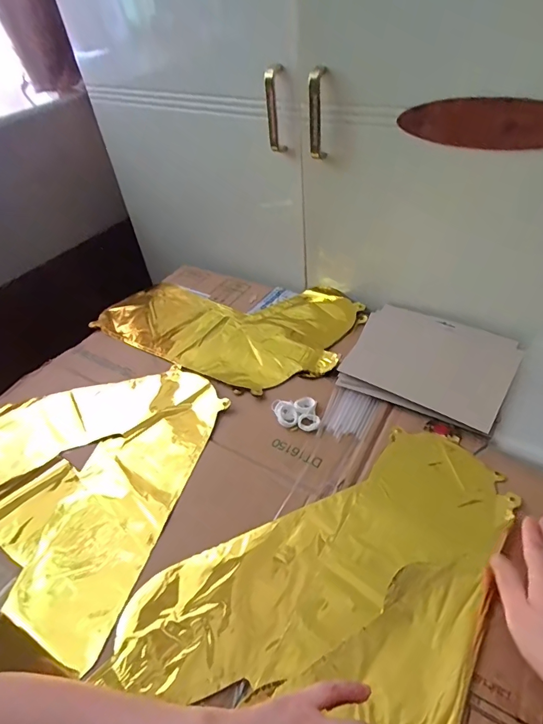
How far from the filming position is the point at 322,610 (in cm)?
36.9

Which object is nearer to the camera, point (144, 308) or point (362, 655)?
point (362, 655)

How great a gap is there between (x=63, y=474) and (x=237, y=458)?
0.206 meters

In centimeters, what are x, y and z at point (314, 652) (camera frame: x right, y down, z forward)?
(3.6, 24.3, 34.9)

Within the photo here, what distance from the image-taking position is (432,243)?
2.045 ft

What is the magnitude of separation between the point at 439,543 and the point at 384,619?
88 millimetres

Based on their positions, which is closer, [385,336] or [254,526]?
[254,526]

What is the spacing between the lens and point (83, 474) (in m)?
0.488

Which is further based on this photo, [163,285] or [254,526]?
[163,285]

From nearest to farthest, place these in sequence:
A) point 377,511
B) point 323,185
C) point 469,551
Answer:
1. point 469,551
2. point 377,511
3. point 323,185

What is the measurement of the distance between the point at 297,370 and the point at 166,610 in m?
0.326

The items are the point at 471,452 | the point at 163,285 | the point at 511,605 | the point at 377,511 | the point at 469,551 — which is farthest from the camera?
the point at 163,285

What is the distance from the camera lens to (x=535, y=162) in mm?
563

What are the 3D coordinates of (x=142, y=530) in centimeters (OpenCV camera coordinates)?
(-13.6, 17.7, 44.0)

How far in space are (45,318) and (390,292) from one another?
3.171 feet

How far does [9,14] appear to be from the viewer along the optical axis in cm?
82.8

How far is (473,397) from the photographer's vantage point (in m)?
0.638

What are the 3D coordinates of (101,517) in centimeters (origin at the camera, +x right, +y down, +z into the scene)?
(-18.6, 17.0, 45.6)

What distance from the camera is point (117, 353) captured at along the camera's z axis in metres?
0.654

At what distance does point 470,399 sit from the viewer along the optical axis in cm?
63.8

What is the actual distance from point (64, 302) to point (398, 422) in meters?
1.002

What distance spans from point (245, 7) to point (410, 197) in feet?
4.663

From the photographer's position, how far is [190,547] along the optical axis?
0.419m
